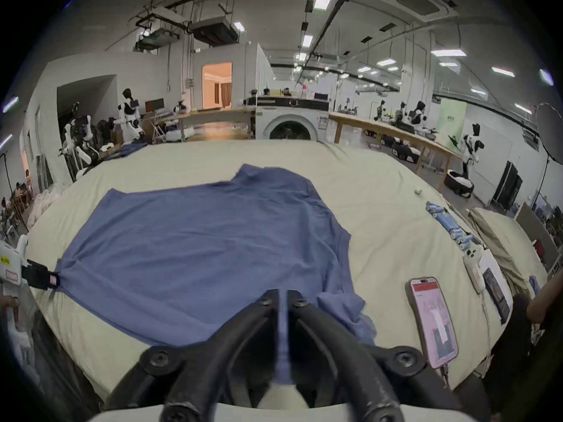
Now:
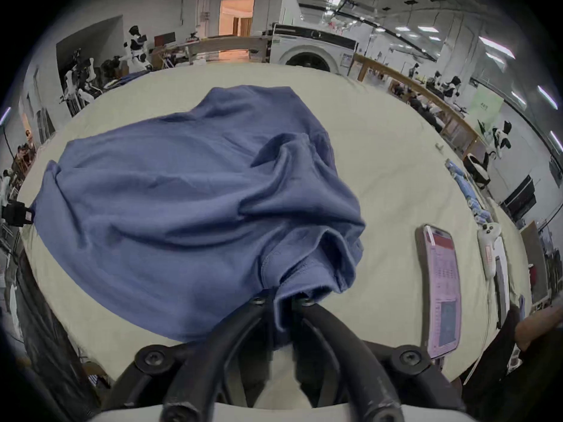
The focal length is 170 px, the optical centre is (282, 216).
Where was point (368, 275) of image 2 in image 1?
[374, 327]
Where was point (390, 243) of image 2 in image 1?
[386, 301]
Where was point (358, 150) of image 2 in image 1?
[353, 232]
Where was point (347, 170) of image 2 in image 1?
[348, 254]
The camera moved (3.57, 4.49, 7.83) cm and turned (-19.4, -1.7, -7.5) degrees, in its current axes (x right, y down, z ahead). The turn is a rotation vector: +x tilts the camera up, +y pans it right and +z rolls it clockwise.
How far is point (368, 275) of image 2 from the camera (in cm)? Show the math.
Same point in image 1: (374, 327)
Lens distortion: too large to triangulate
Depth ≈ 13.5 cm
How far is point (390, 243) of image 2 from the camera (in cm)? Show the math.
Same point in image 1: (386, 301)
Lens distortion: too large to triangulate
Depth ≈ 15.6 cm
